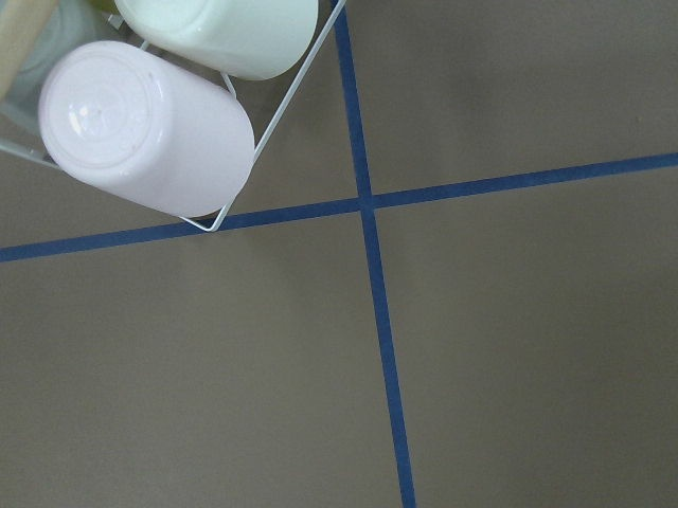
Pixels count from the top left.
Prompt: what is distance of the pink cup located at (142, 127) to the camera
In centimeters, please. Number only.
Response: 19.2

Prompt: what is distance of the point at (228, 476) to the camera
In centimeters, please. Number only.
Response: 36.1

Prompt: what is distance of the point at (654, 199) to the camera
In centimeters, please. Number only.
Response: 36.1

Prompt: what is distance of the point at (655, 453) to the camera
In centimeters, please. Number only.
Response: 36.7

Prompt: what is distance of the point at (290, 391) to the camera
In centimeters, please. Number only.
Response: 36.0

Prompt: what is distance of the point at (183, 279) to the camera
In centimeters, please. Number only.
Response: 35.6

